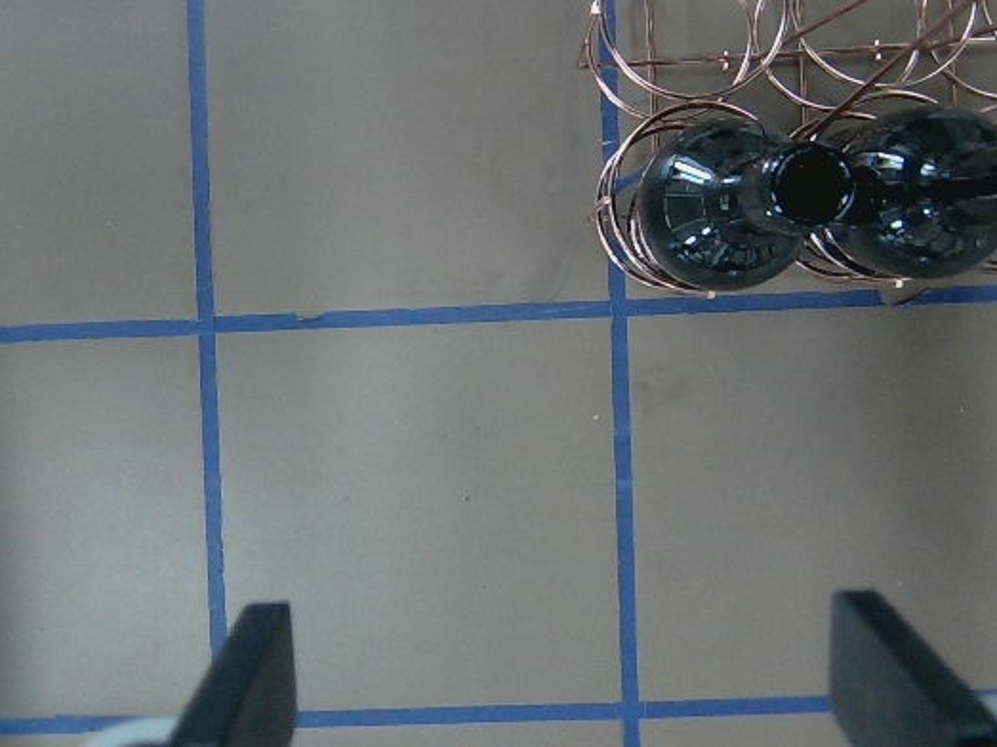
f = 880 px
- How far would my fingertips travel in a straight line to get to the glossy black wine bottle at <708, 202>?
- About 0.211 metres
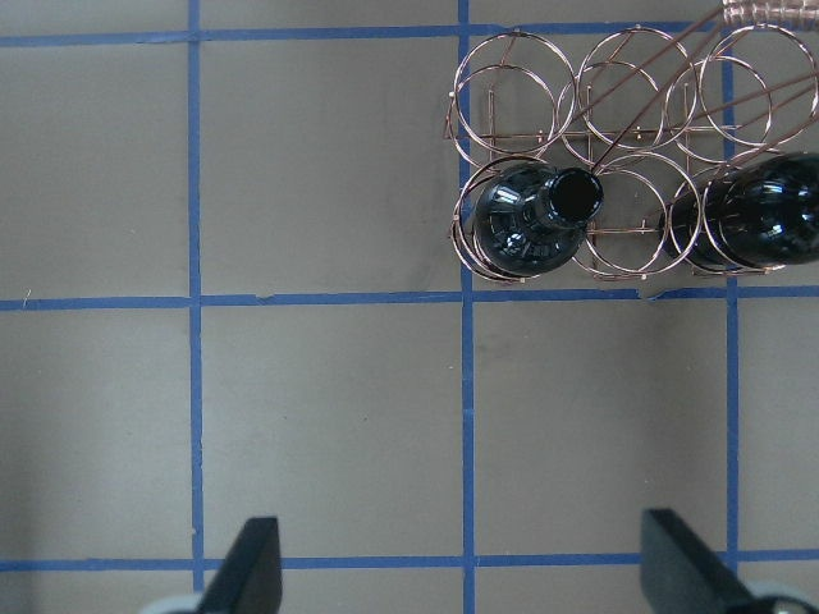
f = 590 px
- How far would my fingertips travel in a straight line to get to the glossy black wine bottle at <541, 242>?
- About 0.223 metres
